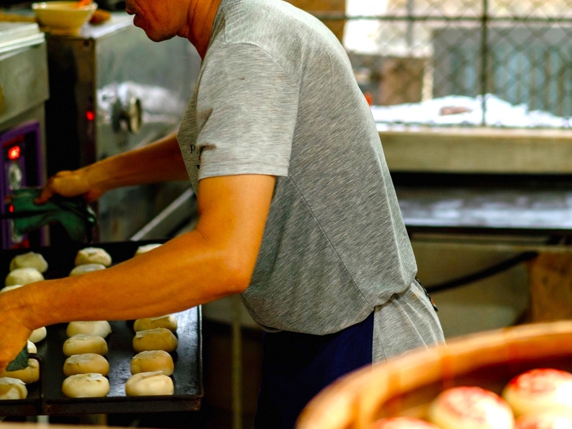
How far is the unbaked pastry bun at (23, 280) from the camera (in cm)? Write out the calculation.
Edges: (2, 289), (43, 277)
Real size ≈ 8.7 cm
Apparent size = √((43 − 2)² + (289 − 277)²) = 43 px
Focal length ≈ 1010 px
Depth = focal length × real size / apparent size = 1010 × 8.7 / 43 = 204.3 cm
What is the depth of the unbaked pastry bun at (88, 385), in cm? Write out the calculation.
Edges: (61, 387), (109, 386)
Real size ≈ 7.9 cm
Apparent size = √((109 − 61)² + (387 − 386)²) = 48 px
Depth = focal length × real size / apparent size = 1010 × 7.9 / 48 = 166.2 cm
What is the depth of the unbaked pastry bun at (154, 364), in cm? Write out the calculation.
Edges: (130, 362), (173, 363)
Real size ≈ 7.3 cm
Apparent size = √((173 − 130)² + (363 − 362)²) = 43 px
Depth = focal length × real size / apparent size = 1010 × 7.3 / 43 = 171.5 cm
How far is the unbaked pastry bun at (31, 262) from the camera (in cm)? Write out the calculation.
Edges: (10, 263), (47, 265)
Real size ≈ 8.0 cm
Apparent size = √((47 − 10)² + (265 − 263)²) = 37 px
Depth = focal length × real size / apparent size = 1010 × 8.0 / 37 = 218.4 cm
